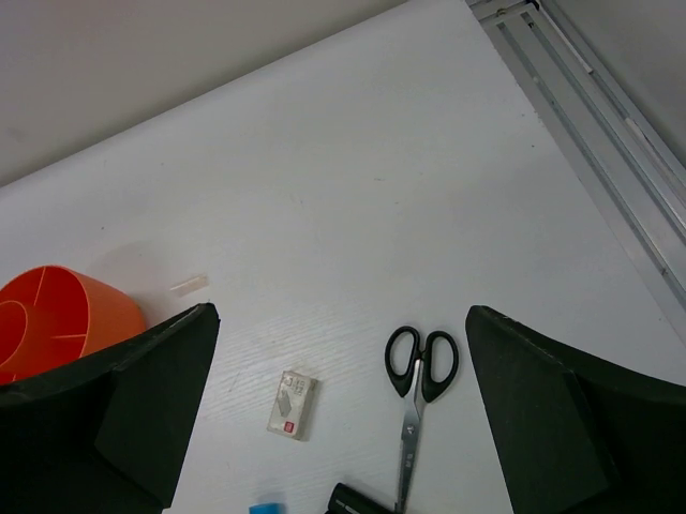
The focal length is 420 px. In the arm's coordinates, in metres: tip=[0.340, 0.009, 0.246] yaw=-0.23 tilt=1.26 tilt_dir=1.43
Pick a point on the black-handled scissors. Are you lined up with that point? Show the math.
Black-handled scissors: at (418, 379)
Going straight down, the gripper lands at: (419, 383)
Error right in the picture ≈ -0.001 m
Error up in the picture ≈ 0.003 m
Picture right, in the arm's axes = (cos(yaw), sin(yaw)) = (cos(-0.23), sin(-0.23)) = (0.974, -0.228)
Picture up, in the arm's axes = (-sin(yaw), cos(yaw)) = (0.228, 0.974)
Move = error right × picture right + error up × picture up = -0.001 × (0.974, -0.228) + 0.003 × (0.228, 0.974) = (0.000, 0.003) m
Goal = tip + move = (0.340, 0.009) + (0.000, 0.003) = (0.340, 0.012) m
Distance to move = √(0.000² + 0.003²) = 0.003 m
Lined up (within 0.02 m)? 0.003 < 0.02, so yes
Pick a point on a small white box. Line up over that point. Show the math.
Small white box: at (291, 403)
Going straight down, the gripper lands at: (419, 383)
Error right in the picture ≈ -0.116 m
Error up in the picture ≈ -0.015 m
Picture right, in the arm's axes = (cos(yaw), sin(yaw)) = (cos(-0.23), sin(-0.23)) = (0.974, -0.228)
Picture up, in the arm's axes = (-sin(yaw), cos(yaw)) = (0.228, 0.974)
Move = error right × picture right + error up × picture up = -0.116 × (0.974, -0.228) + (-0.015) × (0.228, 0.974) = (-0.116, 0.012) m
Goal = tip + move = (0.340, 0.009) + (-0.116, 0.012) = (0.224, 0.021) m
Distance to move = √((-0.116)² + 0.012²) = 0.117 m
Lined up before moving (within 0.02 m)? 0.117 ≥ 0.02, so no
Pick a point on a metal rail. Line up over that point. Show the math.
Metal rail: at (600, 140)
Going straight down, the gripper lands at: (419, 383)
Error right in the picture ≈ 0.197 m
Error up in the picture ≈ 0.233 m
Picture right, in the arm's axes = (cos(yaw), sin(yaw)) = (cos(-0.23), sin(-0.23)) = (0.974, -0.228)
Picture up, in the arm's axes = (-sin(yaw), cos(yaw)) = (0.228, 0.974)
Move = error right × picture right + error up × picture up = 0.197 × (0.974, -0.228) + 0.233 × (0.228, 0.974) = (0.245, 0.182) m
Goal = tip + move = (0.340, 0.009) + (0.245, 0.182) = (0.585, 0.191) m
Distance to move = √(0.245² + 0.182²) = 0.305 m
Lined up before moving (within 0.02 m)? 0.305 ≥ 0.02, so no
